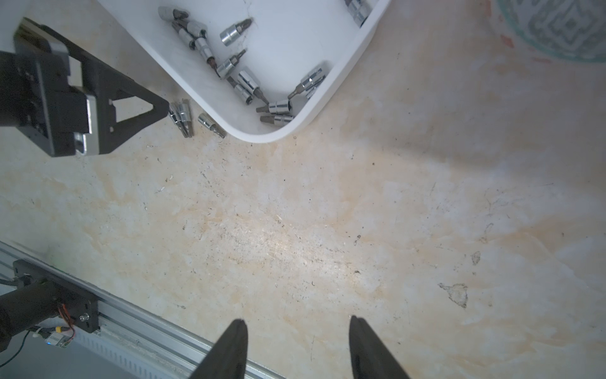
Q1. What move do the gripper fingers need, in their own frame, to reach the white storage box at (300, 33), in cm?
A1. 0.1 centimetres left, 12.9 centimetres up and 17.8 centimetres forward.

